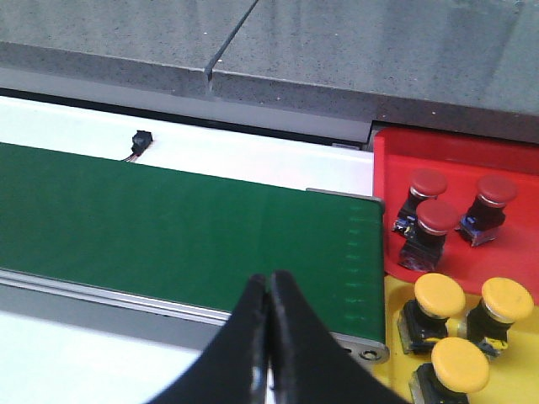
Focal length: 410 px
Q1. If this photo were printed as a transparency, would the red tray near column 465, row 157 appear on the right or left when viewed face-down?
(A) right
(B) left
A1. (B)

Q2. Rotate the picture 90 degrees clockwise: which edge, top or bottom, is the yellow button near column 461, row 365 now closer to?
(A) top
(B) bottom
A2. (B)

